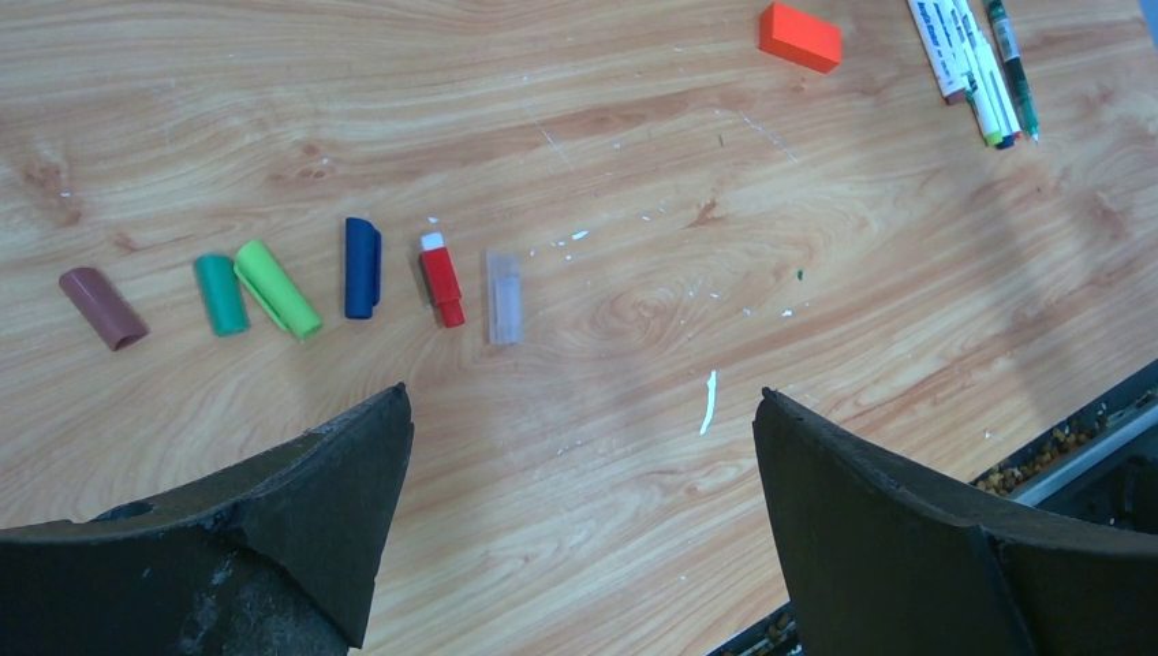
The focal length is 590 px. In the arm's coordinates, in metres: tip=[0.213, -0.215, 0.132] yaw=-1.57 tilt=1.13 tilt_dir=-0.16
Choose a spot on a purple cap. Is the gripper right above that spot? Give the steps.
Purple cap: at (86, 286)
Going straight down, the gripper lands at: (492, 427)
Error right in the image ≈ -0.152 m
Error up in the image ≈ 0.044 m
Image right, in the arm's axes = (cos(yaw), sin(yaw)) = (cos(-1.57), sin(-1.57)) = (0.001, -1.000)
Image up, in the arm's axes = (-sin(yaw), cos(yaw)) = (1.000, 0.001)
Move = error right × image right + error up × image up = -0.152 × (0.001, -1.000) + 0.044 × (1.000, 0.001) = (0.044, 0.152) m
Goal = tip + move = (0.213, -0.215) + (0.044, 0.152) = (0.257, -0.063) m
Length of the move = √(0.044² + 0.152²) = 0.158 m
Lined up (within 0.02 m)? 0.158 ≥ 0.02, so no
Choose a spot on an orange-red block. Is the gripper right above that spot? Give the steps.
Orange-red block: at (798, 37)
Going straight down, the gripper lands at: (492, 427)
Error right in the image ≈ 0.164 m
Error up in the image ≈ 0.231 m
Image right, in the arm's axes = (cos(yaw), sin(yaw)) = (cos(-1.57), sin(-1.57)) = (0.001, -1.000)
Image up, in the arm's axes = (-sin(yaw), cos(yaw)) = (1.000, 0.001)
Move = error right × image right + error up × image up = 0.164 × (0.001, -1.000) + 0.231 × (1.000, 0.001) = (0.231, -0.164) m
Goal = tip + move = (0.213, -0.215) + (0.231, -0.164) = (0.444, -0.379) m
Length of the move = √(0.231² + (-0.164)²) = 0.283 m
Lined up (within 0.02 m)? 0.283 ≥ 0.02, so no
